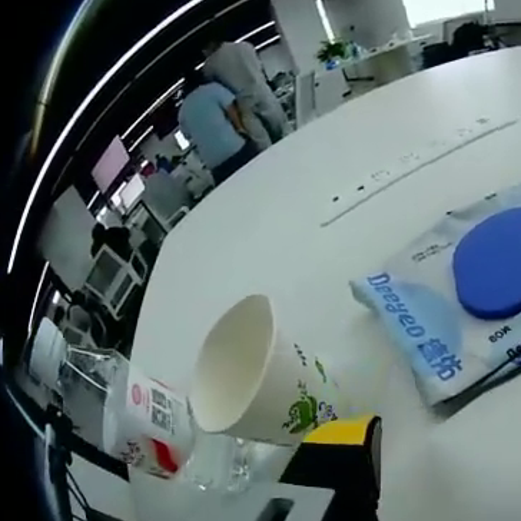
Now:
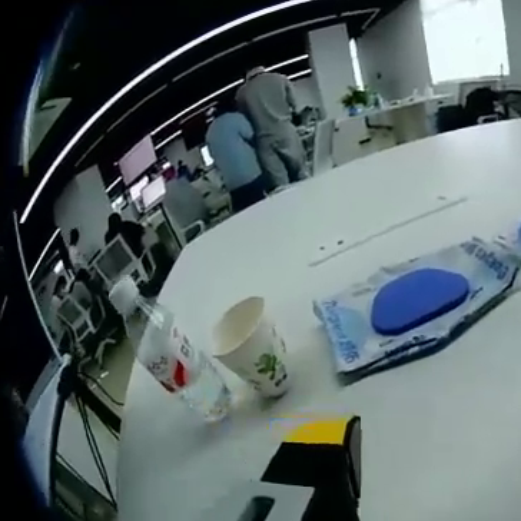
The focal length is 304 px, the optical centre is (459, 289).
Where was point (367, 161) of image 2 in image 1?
[369, 96]
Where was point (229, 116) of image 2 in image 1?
[203, 88]
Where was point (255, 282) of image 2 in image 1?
[255, 267]
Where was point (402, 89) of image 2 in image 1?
[379, 37]
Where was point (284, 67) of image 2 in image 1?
[250, 38]
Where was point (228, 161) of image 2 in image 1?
[208, 134]
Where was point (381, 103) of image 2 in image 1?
[359, 52]
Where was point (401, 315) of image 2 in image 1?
[510, 284]
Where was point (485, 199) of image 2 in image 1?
out of view
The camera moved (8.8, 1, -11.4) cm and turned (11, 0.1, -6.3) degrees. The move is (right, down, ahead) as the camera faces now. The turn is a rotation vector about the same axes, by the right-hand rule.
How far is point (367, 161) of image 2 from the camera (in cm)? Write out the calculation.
In image 1: (369, 96)
Lens distortion: too large to triangulate
Estimated depth ≈ 87.6 cm
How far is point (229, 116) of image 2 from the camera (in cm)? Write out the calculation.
In image 1: (203, 88)
Lens distortion: too large to triangulate
Estimated depth ≈ 155.1 cm
